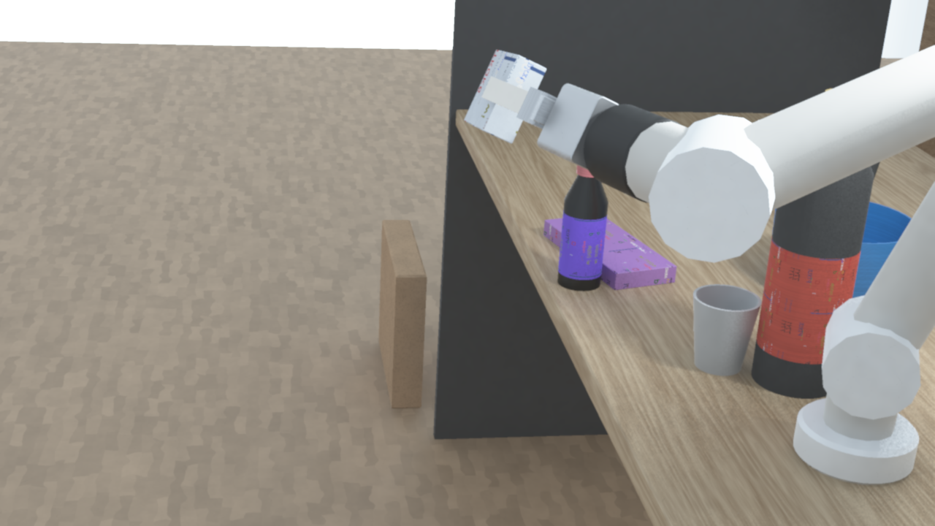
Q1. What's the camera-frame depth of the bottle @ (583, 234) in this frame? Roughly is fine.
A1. 5 feet

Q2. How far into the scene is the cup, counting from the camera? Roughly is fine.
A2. 4 feet

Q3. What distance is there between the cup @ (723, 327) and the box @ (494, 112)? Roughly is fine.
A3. 1 foot

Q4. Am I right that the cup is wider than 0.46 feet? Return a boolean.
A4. false

